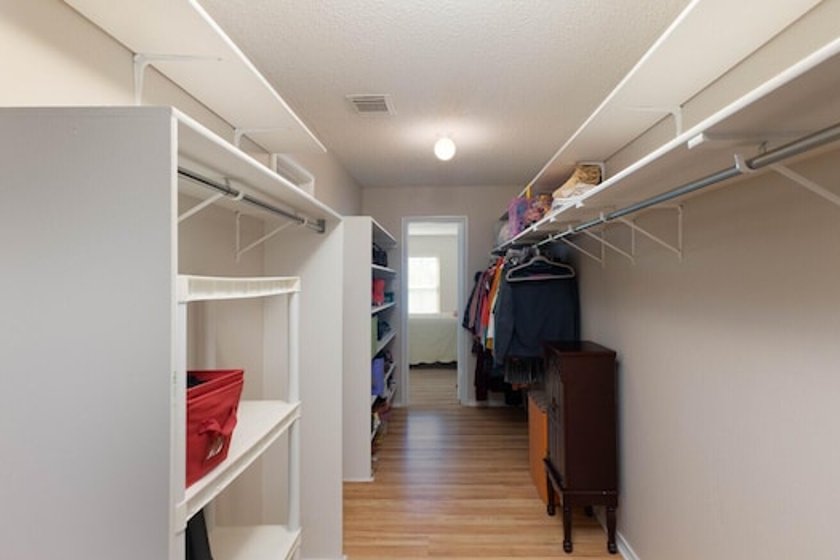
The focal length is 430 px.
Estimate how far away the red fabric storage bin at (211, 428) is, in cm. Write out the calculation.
Edge pixels: (190, 370), (189, 487)
Real span ≈ 26.3 cm
Span in pixels = √((190 - 189)² + (487 - 370)²) = 117 px
Depth = focal length · real span / span in pixels = 430 · 26.3 / 117 = 96.7 cm
